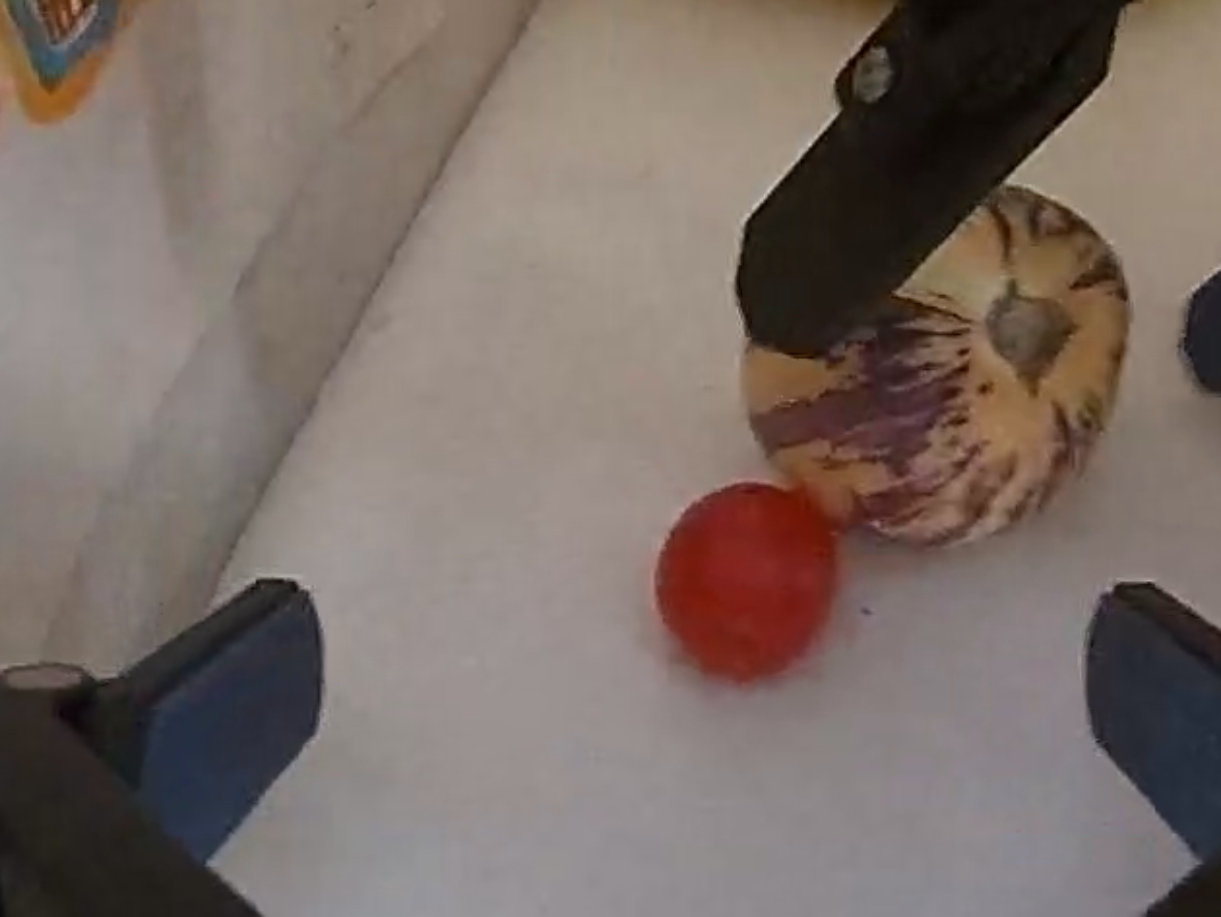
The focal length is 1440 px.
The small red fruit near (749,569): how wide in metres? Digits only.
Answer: 0.024
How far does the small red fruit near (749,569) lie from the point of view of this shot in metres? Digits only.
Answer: 0.173
